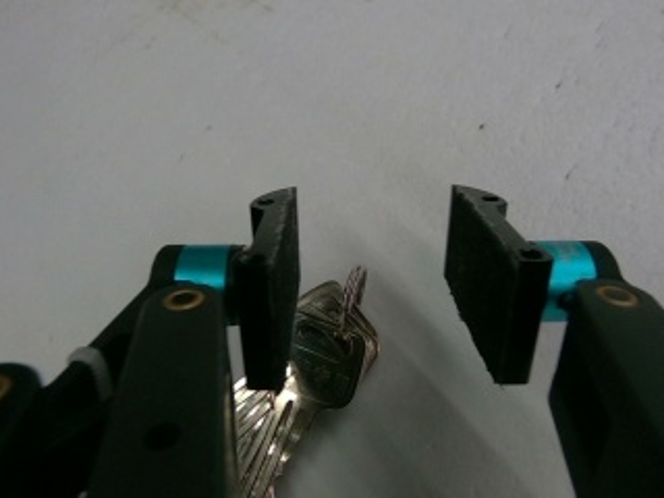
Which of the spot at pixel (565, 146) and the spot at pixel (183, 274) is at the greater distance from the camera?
spot at pixel (565, 146)

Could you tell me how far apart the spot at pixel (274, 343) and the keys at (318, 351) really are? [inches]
1.5

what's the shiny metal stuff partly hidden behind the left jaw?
it's a bunch of keys joined by a small metal ring.

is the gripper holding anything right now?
no, its jaws are open with nothing gripped between them.

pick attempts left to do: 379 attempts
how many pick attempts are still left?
there are 379 attempts left.

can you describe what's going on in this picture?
a black gripper with teal accents is open above a plain pale grey surface. a bunch of metal keys on a small ring lies below it, partly hidden behind the left jaw. the rest of the surface is mostly bare, with a few small dark specks.

